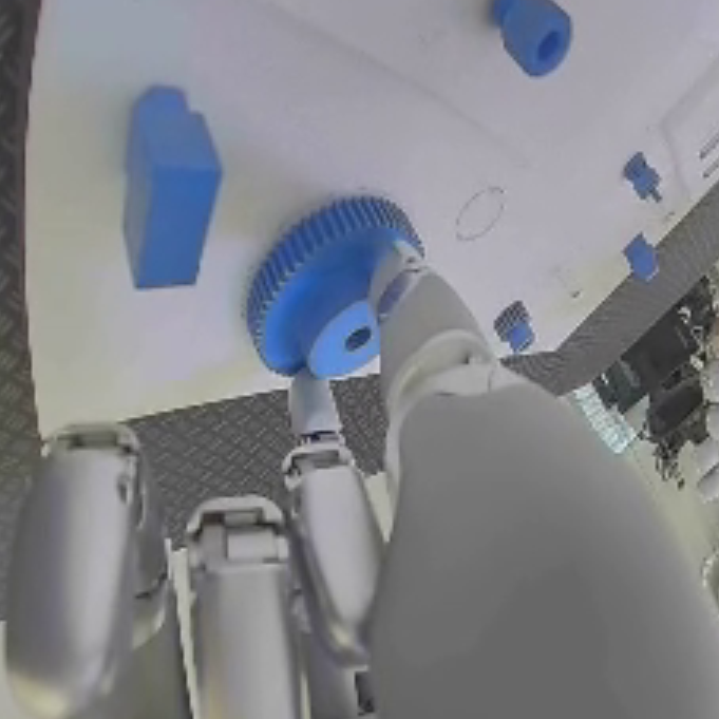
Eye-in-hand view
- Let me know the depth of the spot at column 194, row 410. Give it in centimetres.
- 16.5 centimeters.
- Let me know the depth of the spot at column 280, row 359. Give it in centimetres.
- 13.4 centimeters.
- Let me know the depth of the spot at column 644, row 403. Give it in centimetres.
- 151.8 centimeters.
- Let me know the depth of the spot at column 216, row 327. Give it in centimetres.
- 13.1 centimeters.
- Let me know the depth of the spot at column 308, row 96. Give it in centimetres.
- 9.2 centimeters.
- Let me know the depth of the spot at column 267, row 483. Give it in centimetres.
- 25.0 centimeters.
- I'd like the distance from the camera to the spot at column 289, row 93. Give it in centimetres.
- 8.9 centimeters.
